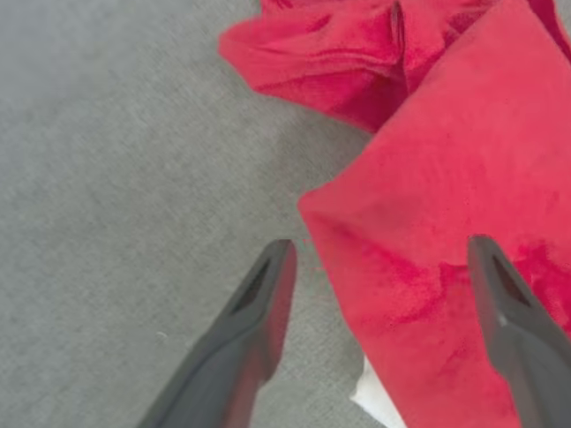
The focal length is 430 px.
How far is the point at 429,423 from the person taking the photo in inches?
5.88

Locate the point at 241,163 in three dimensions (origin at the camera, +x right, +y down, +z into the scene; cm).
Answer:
(-2.0, -2.4, 21.5)

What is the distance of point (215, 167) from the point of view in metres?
0.218

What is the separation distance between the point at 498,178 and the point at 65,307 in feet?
0.684

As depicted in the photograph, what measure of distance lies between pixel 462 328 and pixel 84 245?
7.08 inches

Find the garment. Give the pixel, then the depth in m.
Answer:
(514,182), 0.123 m

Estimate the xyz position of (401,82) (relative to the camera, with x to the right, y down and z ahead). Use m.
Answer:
(0.046, -0.053, 0.166)

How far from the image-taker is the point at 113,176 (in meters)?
0.229

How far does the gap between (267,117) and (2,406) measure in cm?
19.1

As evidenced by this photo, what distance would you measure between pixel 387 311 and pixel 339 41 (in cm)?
10.3

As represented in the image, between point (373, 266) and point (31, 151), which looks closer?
point (373, 266)

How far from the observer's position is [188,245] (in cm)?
22.2

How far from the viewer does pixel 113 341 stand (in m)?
0.232

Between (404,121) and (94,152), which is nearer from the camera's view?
(404,121)

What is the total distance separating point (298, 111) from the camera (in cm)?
20.9

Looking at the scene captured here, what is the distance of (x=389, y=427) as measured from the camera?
0.672ft

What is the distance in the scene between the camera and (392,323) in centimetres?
15.2
